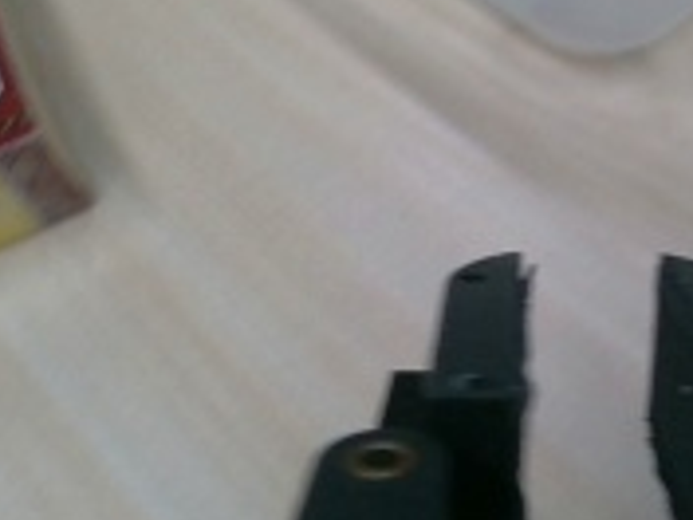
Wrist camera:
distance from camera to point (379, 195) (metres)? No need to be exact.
Roughly 0.18 metres.
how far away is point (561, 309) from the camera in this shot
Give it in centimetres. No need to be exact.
Roughly 16 centimetres.
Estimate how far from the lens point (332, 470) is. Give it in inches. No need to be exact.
Roughly 3 inches.
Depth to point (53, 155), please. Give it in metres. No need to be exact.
Roughly 0.18 metres.
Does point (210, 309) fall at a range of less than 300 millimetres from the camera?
Yes.
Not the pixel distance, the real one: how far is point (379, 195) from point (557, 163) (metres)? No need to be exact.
Roughly 0.04 metres.
